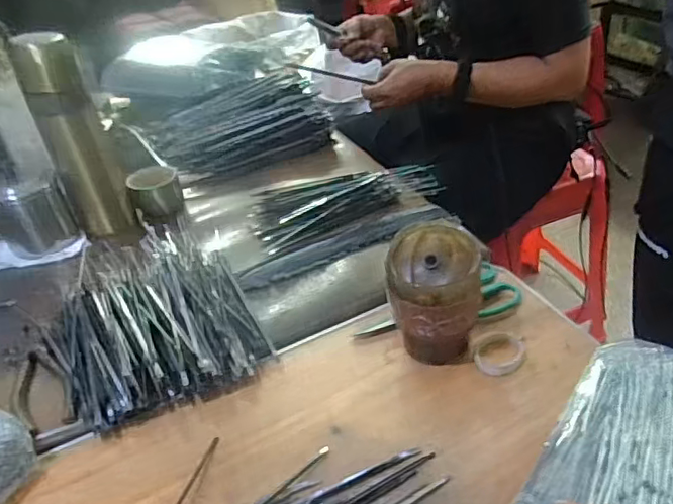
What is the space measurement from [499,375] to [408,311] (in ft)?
0.372

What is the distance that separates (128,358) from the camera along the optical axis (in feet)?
1.794

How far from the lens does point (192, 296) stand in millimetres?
613

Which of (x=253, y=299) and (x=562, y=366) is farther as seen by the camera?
(x=253, y=299)

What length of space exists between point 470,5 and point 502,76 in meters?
0.161

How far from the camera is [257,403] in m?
0.540

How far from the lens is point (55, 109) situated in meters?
0.716

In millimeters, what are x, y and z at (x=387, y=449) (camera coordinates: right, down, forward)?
(45, 167, 473)

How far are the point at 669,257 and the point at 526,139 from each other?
318mm

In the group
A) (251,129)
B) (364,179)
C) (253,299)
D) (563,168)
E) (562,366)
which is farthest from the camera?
(563,168)

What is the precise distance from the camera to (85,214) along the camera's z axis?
0.785 metres

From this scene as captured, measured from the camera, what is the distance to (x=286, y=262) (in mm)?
685

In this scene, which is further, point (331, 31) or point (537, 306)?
point (331, 31)

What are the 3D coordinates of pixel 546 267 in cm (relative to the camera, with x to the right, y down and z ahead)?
(59.9, 4.3, 154.3)

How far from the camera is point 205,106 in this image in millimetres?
985

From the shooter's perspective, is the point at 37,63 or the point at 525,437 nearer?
the point at 525,437

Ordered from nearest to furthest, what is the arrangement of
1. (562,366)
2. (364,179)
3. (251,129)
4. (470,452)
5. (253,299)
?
(470,452) → (562,366) → (253,299) → (364,179) → (251,129)

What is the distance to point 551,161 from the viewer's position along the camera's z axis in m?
0.999

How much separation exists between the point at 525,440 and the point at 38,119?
0.632m

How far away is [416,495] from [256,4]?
2216mm

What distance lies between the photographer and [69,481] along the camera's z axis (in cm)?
50.2

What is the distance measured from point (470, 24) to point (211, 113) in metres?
0.446

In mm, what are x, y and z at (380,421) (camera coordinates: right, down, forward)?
(41, 151, 501)
